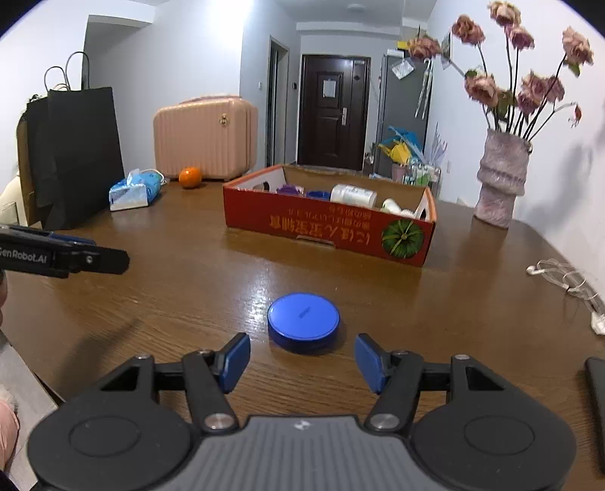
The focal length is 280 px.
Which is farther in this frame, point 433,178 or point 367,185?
point 433,178

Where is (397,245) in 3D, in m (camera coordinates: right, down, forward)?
(0.130, -0.038, 0.375)

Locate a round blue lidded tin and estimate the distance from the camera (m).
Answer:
(303, 322), 0.247 m

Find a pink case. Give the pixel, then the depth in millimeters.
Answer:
(205,138), 682 millimeters

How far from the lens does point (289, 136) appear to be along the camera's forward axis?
14.188ft

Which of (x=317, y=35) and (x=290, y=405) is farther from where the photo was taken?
(x=317, y=35)

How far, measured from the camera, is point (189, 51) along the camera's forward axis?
89.30 inches

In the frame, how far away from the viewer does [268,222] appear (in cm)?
43.3

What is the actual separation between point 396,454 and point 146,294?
32.2 cm

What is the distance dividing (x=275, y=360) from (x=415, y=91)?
3.292 meters

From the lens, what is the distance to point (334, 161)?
478.0 centimetres

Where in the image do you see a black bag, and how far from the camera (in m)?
[76, 155], 0.442 m

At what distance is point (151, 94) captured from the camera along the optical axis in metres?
2.605

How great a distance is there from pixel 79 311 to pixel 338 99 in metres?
5.057

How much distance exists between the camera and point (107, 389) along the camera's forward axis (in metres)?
0.063

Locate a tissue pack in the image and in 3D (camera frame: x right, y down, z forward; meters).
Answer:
(132, 190), at (-0.391, -0.188, 0.537)

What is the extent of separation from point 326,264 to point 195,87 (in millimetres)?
3223

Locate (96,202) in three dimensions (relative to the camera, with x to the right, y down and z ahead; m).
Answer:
(-0.512, -0.174, 0.543)

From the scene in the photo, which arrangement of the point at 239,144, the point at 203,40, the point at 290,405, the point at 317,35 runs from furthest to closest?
the point at 317,35
the point at 203,40
the point at 239,144
the point at 290,405

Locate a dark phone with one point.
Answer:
(597, 400)

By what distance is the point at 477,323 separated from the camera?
10.91 inches

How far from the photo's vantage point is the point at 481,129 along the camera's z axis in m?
1.135

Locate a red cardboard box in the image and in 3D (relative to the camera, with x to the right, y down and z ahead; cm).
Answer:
(324, 226), at (3.0, -6.6, 40.2)
